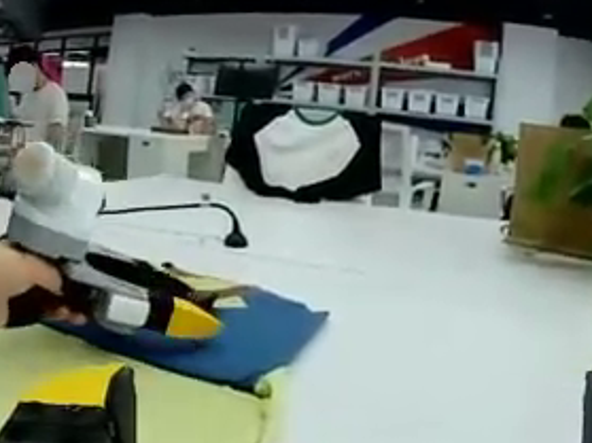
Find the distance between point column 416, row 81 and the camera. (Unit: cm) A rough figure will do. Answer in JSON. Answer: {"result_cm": 481}
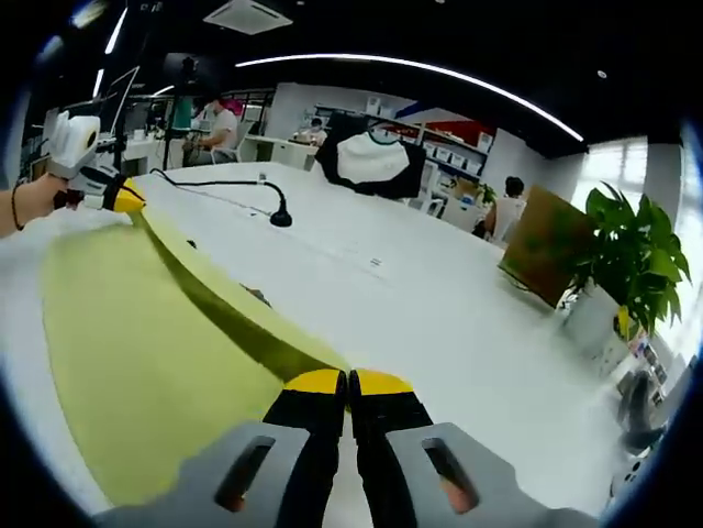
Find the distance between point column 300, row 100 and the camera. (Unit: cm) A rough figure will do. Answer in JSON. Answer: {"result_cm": 473}
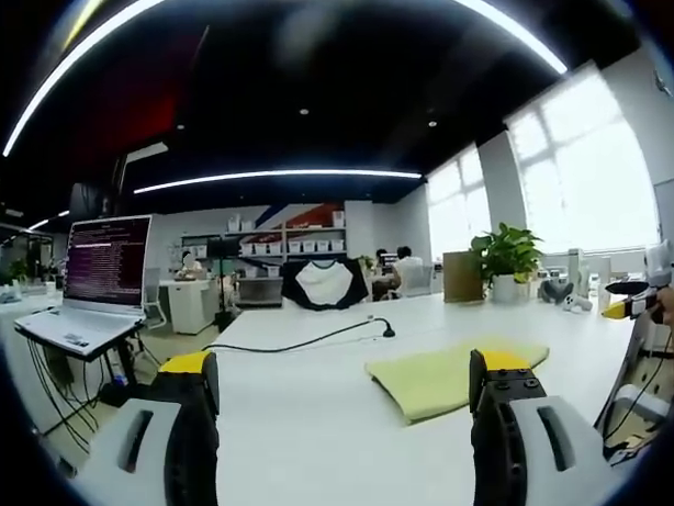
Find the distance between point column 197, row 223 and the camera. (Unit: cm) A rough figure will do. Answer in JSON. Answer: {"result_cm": 490}
